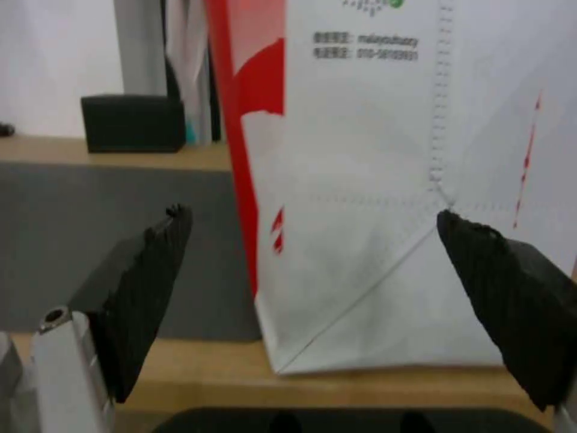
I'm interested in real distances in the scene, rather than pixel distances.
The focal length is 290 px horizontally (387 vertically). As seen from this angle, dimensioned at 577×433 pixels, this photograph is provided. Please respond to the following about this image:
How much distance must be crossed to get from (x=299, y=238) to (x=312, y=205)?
1.7 cm

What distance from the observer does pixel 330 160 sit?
17.0cm

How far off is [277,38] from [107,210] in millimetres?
360

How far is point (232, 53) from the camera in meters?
0.17

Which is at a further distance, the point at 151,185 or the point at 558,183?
the point at 151,185

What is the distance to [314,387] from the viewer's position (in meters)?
0.18

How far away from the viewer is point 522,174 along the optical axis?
6.74 inches

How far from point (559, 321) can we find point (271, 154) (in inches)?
5.33

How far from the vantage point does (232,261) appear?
0.973ft

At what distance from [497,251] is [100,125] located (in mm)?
780

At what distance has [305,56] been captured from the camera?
161mm

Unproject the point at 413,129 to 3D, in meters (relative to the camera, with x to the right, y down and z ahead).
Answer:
(0.071, -0.037, 0.167)

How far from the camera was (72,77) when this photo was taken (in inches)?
30.80

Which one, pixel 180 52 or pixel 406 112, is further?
pixel 180 52

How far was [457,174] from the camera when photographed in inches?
6.73

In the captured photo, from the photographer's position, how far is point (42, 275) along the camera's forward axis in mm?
287

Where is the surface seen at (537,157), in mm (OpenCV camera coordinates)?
(145, -25, 169)

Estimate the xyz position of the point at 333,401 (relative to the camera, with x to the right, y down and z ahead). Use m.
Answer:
(0.027, 0.087, 0.180)

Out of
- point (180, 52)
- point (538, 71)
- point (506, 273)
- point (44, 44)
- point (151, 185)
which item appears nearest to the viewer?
point (506, 273)

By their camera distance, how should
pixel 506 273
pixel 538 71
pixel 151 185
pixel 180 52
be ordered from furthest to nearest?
pixel 151 185 > pixel 180 52 > pixel 538 71 > pixel 506 273

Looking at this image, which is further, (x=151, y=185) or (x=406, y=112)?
(x=151, y=185)

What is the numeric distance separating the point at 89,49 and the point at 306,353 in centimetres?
89.2

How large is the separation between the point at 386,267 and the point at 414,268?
0.02 metres
